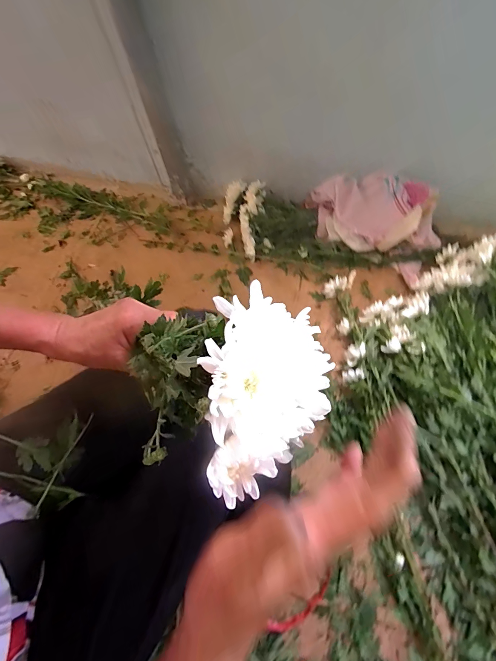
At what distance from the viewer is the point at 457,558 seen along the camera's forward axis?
59.8cm

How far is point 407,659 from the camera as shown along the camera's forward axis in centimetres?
57.4

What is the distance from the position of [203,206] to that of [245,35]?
44.6 cm

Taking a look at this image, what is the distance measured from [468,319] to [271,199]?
23.67 inches

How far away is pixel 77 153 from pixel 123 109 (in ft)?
0.881

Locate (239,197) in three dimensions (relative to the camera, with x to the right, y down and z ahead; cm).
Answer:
(-2.5, -39.4, 96.7)

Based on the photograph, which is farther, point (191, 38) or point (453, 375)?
point (191, 38)

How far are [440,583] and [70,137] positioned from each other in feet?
5.172

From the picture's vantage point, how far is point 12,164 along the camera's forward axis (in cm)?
116.7

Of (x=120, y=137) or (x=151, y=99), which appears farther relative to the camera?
(x=120, y=137)

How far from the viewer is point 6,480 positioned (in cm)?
35.6

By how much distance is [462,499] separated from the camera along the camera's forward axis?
24.42 inches

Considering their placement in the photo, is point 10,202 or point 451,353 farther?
point 10,202

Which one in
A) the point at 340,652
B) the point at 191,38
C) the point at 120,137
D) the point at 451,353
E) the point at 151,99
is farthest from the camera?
the point at 120,137

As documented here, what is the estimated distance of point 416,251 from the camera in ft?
2.962

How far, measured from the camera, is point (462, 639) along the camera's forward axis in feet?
1.839

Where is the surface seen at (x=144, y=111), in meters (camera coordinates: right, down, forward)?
(-0.328, -0.695, 1.036)

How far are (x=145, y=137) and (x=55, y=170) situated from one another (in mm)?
366

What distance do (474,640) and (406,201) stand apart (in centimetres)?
88.2

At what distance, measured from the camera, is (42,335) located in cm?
32.7

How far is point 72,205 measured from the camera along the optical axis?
1104 mm

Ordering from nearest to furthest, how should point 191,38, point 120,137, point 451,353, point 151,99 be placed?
point 451,353
point 191,38
point 151,99
point 120,137

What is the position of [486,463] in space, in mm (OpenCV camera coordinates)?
(461, 257, 629)
